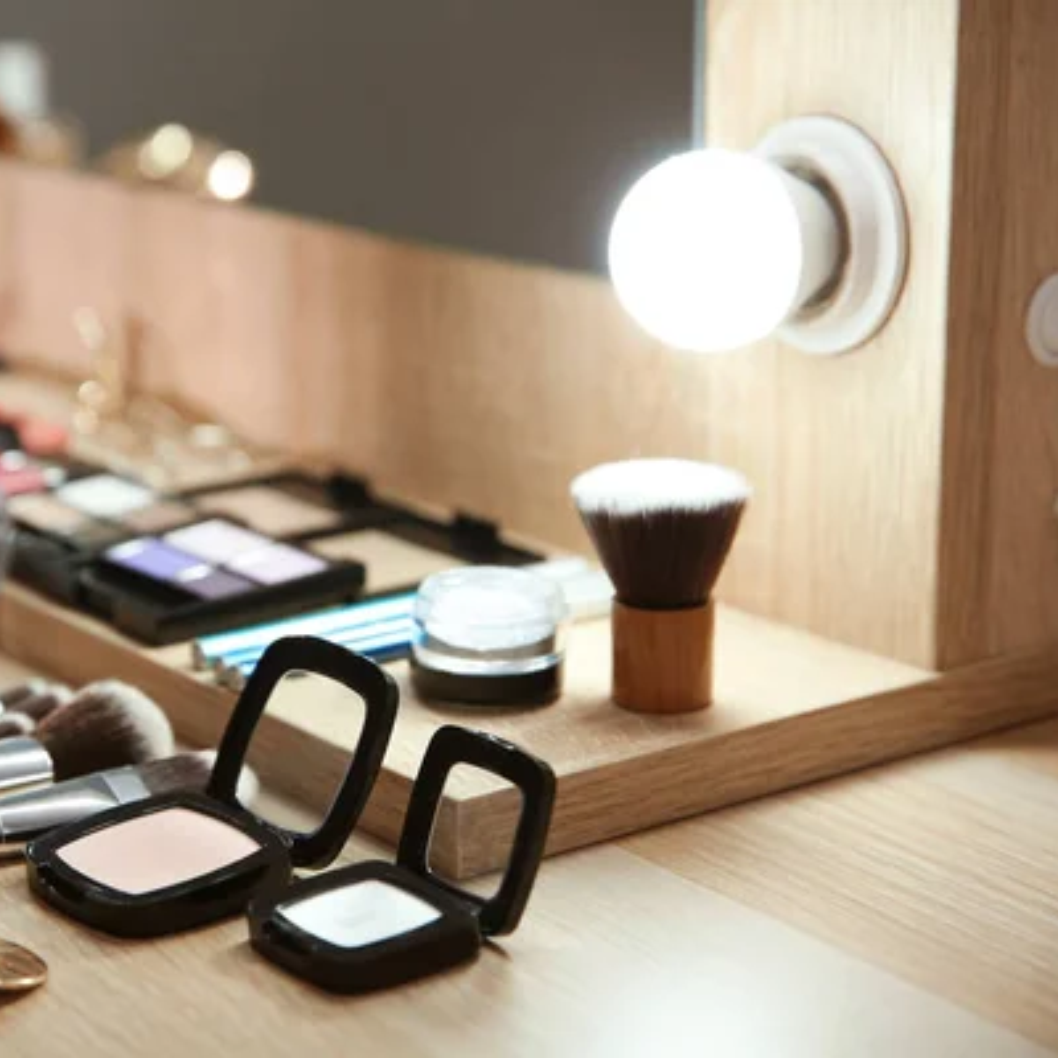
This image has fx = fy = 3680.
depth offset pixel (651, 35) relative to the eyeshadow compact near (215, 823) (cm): 20.2
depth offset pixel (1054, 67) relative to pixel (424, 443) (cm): -19.0
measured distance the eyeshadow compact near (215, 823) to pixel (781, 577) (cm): 19.3
